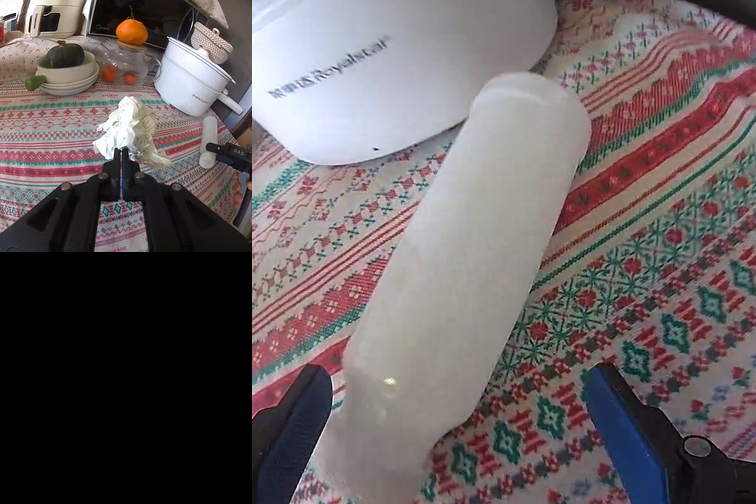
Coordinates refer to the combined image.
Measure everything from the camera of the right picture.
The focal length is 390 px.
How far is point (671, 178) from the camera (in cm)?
14.6
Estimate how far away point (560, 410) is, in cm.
12.7
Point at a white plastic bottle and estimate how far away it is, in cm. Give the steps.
Location: (458, 276)
Opposite edges: (389, 260), (516, 321)
Apparent size = √((516 − 389)² + (321 − 260)²) = 141 px
Physical size ≈ 4.7 cm
Depth = focal length × physical size ÷ apparent size = 390 × 4.7 ÷ 141 = 13.0 cm
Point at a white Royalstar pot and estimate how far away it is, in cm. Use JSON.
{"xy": [356, 10], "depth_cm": 12.4}
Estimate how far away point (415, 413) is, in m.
0.112
